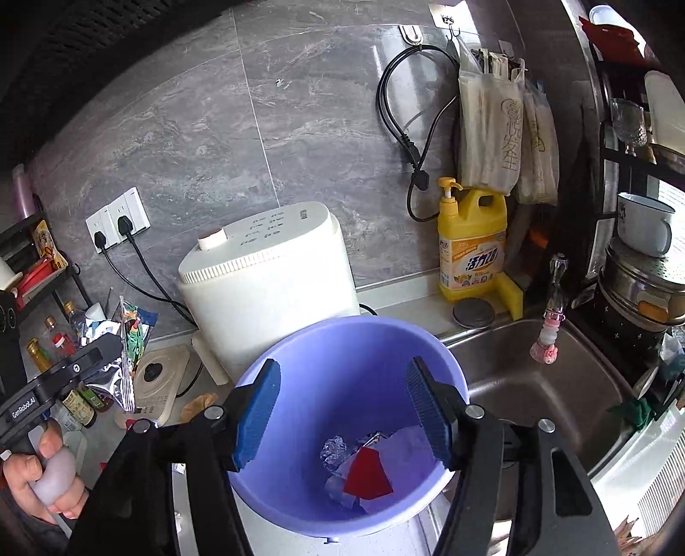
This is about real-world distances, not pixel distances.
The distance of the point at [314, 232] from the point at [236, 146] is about 26.8 cm.
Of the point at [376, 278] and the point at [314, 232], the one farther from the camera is the point at [376, 278].
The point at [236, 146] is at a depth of 36.4 cm.
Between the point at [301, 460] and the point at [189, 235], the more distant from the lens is the point at [189, 235].
